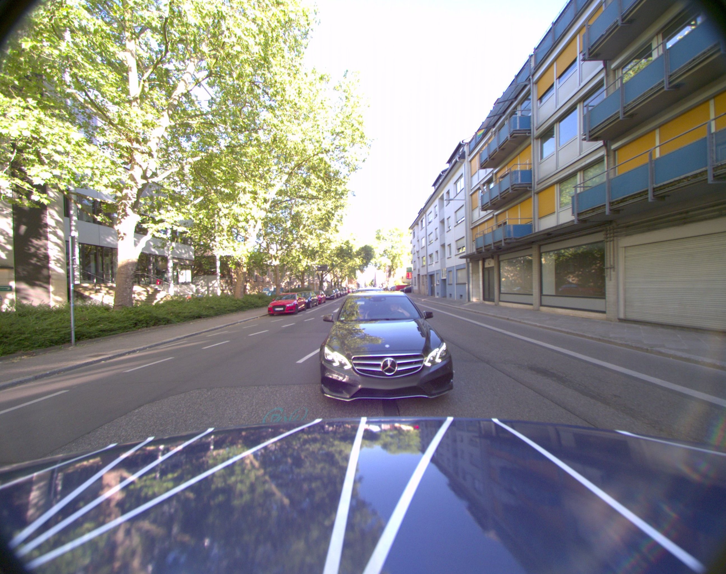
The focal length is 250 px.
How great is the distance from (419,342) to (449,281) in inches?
982

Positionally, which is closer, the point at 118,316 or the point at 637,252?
the point at 637,252

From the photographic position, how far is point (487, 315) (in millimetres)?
13641

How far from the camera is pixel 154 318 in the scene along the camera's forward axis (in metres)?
10.5

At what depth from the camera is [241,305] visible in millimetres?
17521

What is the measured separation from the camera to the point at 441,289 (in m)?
30.1

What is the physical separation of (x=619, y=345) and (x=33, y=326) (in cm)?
1595

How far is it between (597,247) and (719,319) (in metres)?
4.57

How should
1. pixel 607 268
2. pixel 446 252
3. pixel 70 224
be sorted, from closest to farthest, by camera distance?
pixel 607 268 → pixel 70 224 → pixel 446 252

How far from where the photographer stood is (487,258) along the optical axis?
18.6m

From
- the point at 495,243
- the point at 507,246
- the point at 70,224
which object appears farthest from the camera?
the point at 70,224

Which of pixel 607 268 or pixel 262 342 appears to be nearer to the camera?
pixel 262 342

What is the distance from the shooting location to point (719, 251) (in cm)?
634

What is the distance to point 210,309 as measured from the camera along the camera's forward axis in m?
14.8

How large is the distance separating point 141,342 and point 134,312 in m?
2.10

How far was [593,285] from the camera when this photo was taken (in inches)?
660

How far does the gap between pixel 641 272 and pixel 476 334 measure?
214 inches

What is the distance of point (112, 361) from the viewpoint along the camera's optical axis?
6.66m

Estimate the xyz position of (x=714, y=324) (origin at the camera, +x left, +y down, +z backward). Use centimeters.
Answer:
(-882, 88, -643)

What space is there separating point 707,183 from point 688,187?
39 cm

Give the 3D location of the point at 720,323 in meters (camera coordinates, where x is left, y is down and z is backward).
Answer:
(-8.84, 0.84, -6.33)

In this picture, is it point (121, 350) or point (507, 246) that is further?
point (507, 246)

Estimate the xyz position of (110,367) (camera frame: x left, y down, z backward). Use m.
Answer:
(6.28, 1.92, -6.30)
